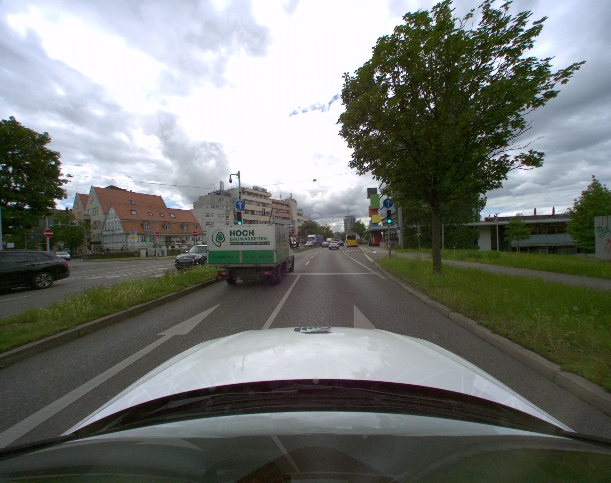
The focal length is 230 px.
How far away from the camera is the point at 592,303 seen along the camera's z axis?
3906mm

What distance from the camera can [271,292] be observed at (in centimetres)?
700

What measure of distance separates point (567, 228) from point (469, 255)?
18.9m

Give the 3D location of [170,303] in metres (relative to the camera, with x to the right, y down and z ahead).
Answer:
(-3.60, 1.60, 5.89)

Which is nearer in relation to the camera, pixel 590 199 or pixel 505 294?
pixel 505 294

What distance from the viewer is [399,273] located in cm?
877

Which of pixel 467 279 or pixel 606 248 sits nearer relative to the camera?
pixel 467 279

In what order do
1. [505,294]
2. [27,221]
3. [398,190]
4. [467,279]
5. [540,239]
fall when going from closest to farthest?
[505,294]
[467,279]
[398,190]
[27,221]
[540,239]

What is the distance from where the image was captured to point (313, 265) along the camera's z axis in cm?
1448

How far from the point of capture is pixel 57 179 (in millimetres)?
19370

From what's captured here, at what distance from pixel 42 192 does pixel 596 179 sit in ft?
168

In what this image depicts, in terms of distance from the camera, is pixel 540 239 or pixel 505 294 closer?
pixel 505 294

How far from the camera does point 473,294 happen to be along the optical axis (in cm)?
510

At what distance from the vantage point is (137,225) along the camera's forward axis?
50237 mm

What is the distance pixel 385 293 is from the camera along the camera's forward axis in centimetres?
657

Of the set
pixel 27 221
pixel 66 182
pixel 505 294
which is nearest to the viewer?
pixel 505 294

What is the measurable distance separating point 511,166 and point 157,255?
1492 inches

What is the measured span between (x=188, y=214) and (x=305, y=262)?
5921 centimetres

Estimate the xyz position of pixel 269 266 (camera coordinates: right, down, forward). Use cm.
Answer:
(-115, 74, 657)

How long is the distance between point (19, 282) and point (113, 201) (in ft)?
220

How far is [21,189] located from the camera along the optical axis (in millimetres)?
19436

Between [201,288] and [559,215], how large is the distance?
194 ft

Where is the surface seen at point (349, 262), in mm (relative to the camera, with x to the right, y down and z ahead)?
(2739, 1522, 15876)
